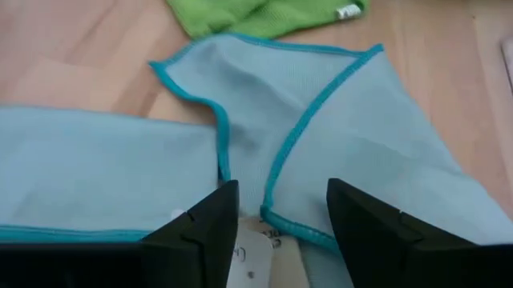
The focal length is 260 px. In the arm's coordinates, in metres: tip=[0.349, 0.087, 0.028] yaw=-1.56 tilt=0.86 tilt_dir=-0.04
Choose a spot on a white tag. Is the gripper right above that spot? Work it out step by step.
White tag: at (252, 259)
Spot straight below the gripper: (275, 205)
Offset right in the picture ≈ -0.011 m
Offset up in the picture ≈ -0.025 m
Picture right, in the arm's axes = (cos(yaw), sin(yaw)) = (cos(-1.56), sin(-1.56)) = (0.011, -1.000)
Picture up, in the arm's axes = (-sin(yaw), cos(yaw)) = (1.000, 0.011)
Move = offset right * picture right + offset up * picture up = -0.011 * (0.011, -1.000) + (-0.025) * (1.000, 0.011) = (-0.025, 0.011) m
Target = tip + move = (0.349, 0.087) + (-0.025, 0.011) = (0.324, 0.098) m
Length of the move = sqrt((-0.025)^2 + 0.011^2) = 0.027 m
Lined up (within 0.02 m)? 0.027 >= 0.02, so no
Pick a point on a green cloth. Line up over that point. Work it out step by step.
Green cloth: at (260, 18)
Spot straight below the gripper: (275, 205)
Offset right in the picture ≈ -0.006 m
Offset up in the picture ≈ 0.150 m
Picture right, in the arm's axes = (cos(yaw), sin(yaw)) = (cos(-1.56), sin(-1.56)) = (0.011, -1.000)
Picture up, in the arm's axes = (-sin(yaw), cos(yaw)) = (1.000, 0.011)
Move = offset right * picture right + offset up * picture up = -0.006 * (0.011, -1.000) + 0.150 * (1.000, 0.011) = (0.150, 0.008) m
Target = tip + move = (0.349, 0.087) + (0.150, 0.008) = (0.499, 0.095) m
Length of the move = sqrt(0.150^2 + 0.008^2) = 0.150 m
Lined up before the move (within 0.02 m)? 0.150 >= 0.02, so no
